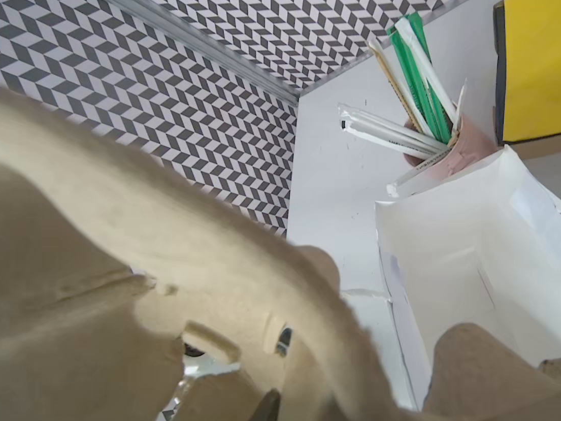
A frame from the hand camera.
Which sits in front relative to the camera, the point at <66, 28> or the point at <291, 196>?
the point at <66, 28>
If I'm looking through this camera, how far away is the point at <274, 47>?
0.756 metres
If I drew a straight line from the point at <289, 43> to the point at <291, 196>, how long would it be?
0.318 metres
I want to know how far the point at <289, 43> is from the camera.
0.735 metres
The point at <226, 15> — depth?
0.699 metres
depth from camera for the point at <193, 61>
0.813 metres
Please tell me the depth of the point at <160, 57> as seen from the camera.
0.775 metres
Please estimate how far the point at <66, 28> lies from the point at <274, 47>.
0.367 metres
